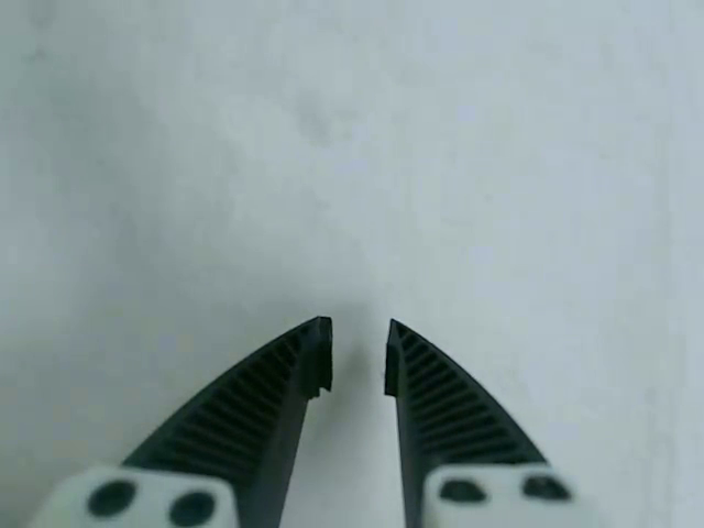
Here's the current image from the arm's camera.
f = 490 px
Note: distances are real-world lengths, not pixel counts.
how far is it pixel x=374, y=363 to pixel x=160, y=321 ~6.5 cm
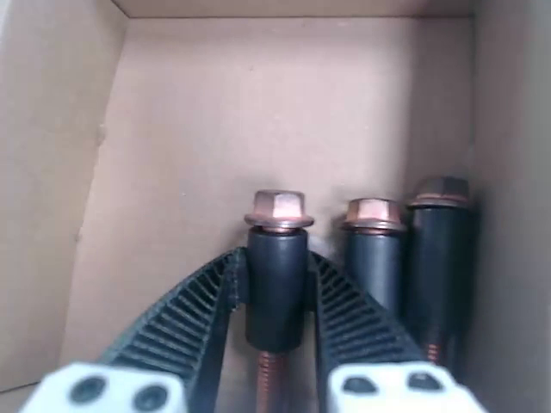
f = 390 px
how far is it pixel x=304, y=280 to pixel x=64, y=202 ~11.5 cm
